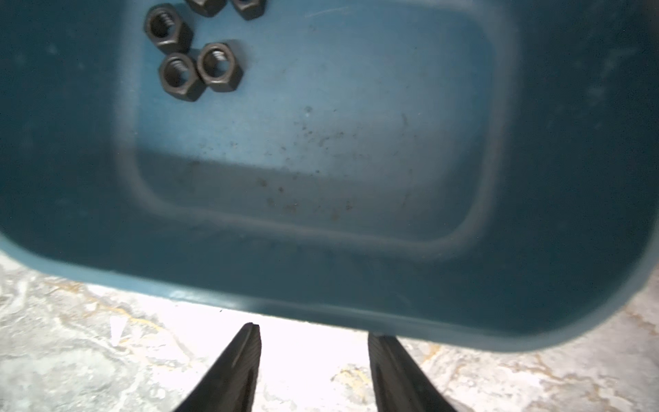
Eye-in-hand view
In the left-right direction, the black hexagonal nut at column 218, row 67 is displaced from the claw by 6 cm to the left.
To be in line with the dark teal plastic storage box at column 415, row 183, the fingertips should slide 6 cm to the right.
The gripper's remaining advance to be level with the black hexagonal nut at column 218, row 67 is 9 cm.
Moving straight along its axis, the tool tip reaches the level of the dark teal plastic storage box after 7 cm.
In the gripper's frame, the dark teal plastic storage box sits relative to its pointing line, up or down, at 4 cm up.
